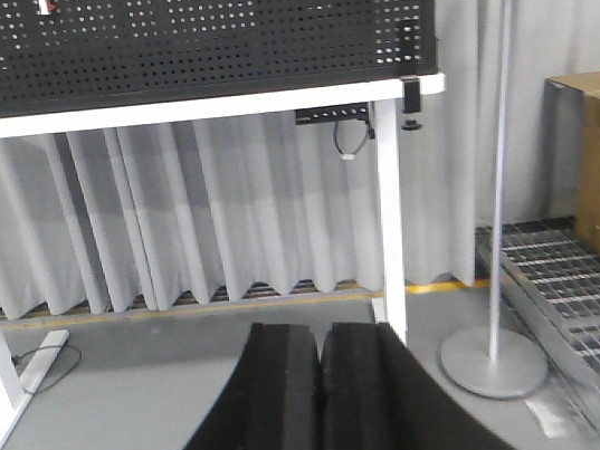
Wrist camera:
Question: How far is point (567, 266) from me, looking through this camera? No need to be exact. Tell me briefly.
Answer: The range from the camera to point (567, 266) is 61 in.

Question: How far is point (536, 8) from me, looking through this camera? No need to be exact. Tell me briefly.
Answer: The range from the camera to point (536, 8) is 64 in.

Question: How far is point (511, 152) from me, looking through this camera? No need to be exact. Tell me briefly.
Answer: The range from the camera to point (511, 152) is 72 in.

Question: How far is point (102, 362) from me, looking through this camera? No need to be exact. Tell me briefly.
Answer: The range from the camera to point (102, 362) is 67 in.

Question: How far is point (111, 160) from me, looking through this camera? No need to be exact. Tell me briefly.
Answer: The range from the camera to point (111, 160) is 66 in.

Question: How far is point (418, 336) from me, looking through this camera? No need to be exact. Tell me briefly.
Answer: The range from the camera to point (418, 336) is 65 in.

